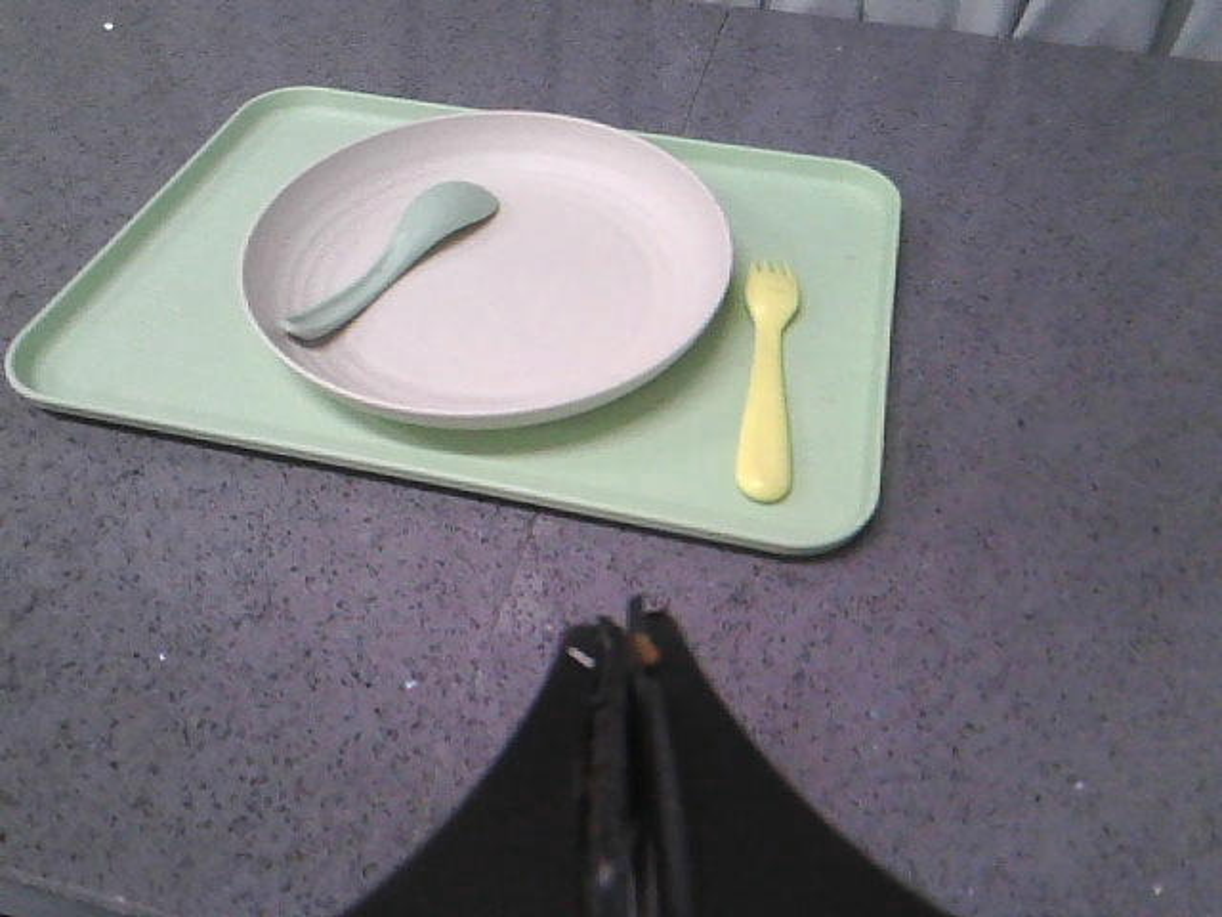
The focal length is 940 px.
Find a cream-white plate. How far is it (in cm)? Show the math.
Position in the image: (566, 300)
Opposite edges: (241, 269), (730, 269)
Apparent size = 730 - 241 = 489 px
Actual size: about 22.0 cm
Depth = focal length * actual size / apparent size = 940 * 22.0 / 489 = 42.3 cm
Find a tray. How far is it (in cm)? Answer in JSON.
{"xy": [146, 342], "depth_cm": 43.3}
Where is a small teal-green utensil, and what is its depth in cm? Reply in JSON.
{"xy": [447, 209], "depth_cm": 47.4}
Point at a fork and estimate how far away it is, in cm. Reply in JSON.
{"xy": [766, 453], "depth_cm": 38.2}
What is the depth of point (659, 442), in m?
0.395
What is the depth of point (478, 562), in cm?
35.7
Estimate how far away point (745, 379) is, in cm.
42.0
